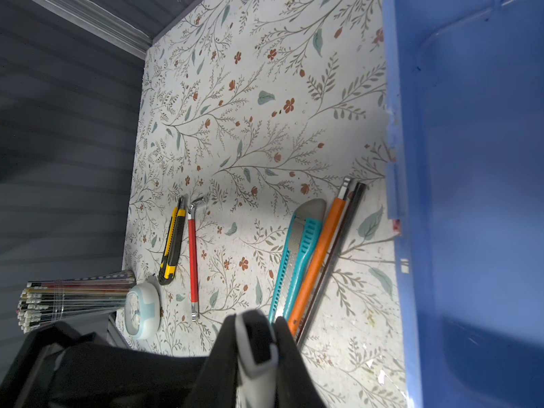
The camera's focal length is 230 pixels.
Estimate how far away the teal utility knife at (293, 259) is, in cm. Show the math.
Real size ≈ 2.9 cm
Opposite edges: (282, 256), (307, 264)
Size in pixels = √((307 − 282)² + (264 − 256)²) = 26 px
Distance from the camera = focal length × real size / size in pixels = 230 × 2.9 / 26 = 25.7 cm
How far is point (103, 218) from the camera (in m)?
0.62
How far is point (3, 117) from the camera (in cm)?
48.1
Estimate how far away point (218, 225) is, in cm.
35.5
